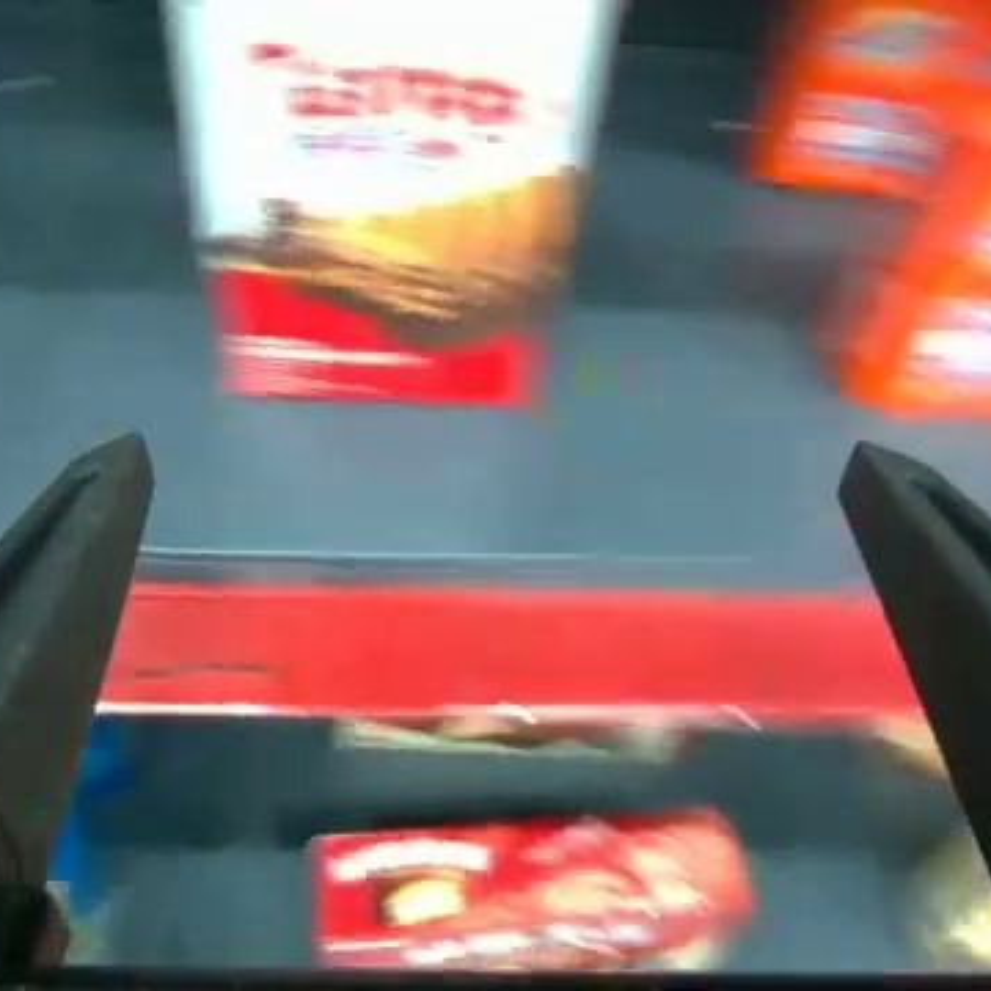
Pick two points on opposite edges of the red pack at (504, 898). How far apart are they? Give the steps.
Physical size: about 26.1 cm
Opposite edges: (313, 910), (752, 884)
Size in pixels = sqrt((752 - 313)^2 + (910 - 884)^2) = 440 px
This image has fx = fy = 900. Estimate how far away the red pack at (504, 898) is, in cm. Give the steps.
Distance from the camera = focal length * physical size / size in pixels = 900 * 26.1 / 440 = 53.4 cm
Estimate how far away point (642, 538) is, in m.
0.269
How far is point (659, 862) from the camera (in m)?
0.528
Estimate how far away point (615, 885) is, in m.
0.521
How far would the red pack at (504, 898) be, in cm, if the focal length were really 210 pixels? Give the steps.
Distance from the camera = focal length * physical size / size in pixels = 210 * 26.1 / 440 = 12.5 cm
